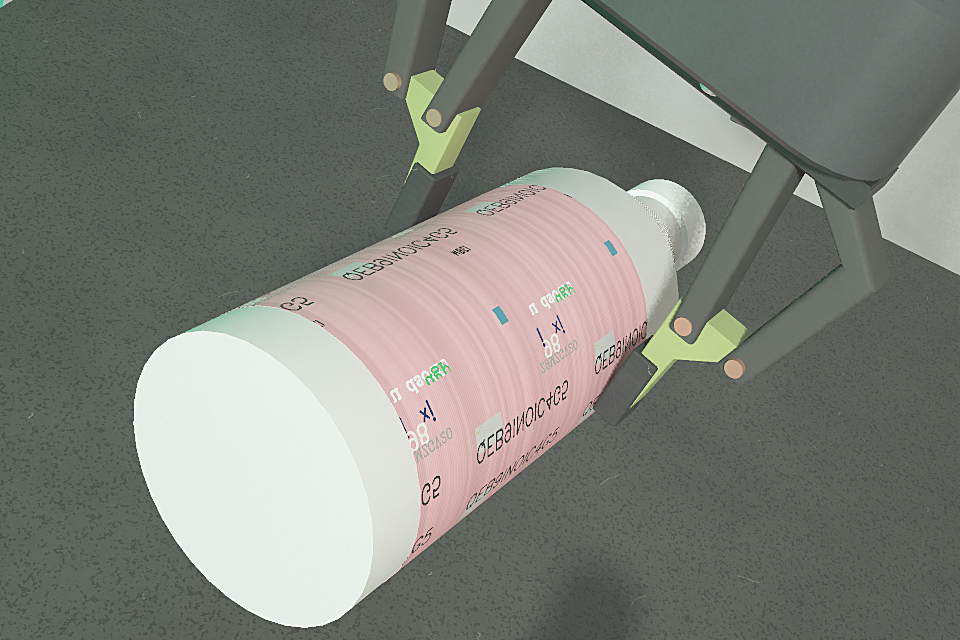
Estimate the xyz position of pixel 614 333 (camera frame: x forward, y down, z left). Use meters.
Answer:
(0.298, 0.003, -0.034)

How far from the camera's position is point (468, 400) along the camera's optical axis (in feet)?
0.82

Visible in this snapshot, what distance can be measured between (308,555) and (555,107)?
46.5cm

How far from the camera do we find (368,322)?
24.4 cm

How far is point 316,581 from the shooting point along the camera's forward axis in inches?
9.53

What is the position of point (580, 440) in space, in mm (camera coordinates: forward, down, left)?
(487, 49, -41)

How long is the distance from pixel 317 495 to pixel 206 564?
0.04 m

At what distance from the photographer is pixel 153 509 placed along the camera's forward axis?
394mm

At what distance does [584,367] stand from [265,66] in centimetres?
36.6

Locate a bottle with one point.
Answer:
(401, 385)

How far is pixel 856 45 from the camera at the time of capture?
0.22 meters

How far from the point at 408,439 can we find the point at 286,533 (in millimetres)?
33

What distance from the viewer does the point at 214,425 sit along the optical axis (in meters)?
0.24

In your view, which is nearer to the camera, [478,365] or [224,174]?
[478,365]

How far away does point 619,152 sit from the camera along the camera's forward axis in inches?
25.91

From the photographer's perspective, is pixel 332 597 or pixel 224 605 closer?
pixel 332 597

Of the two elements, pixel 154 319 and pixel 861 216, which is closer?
pixel 861 216

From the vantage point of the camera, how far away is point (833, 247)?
0.67 metres
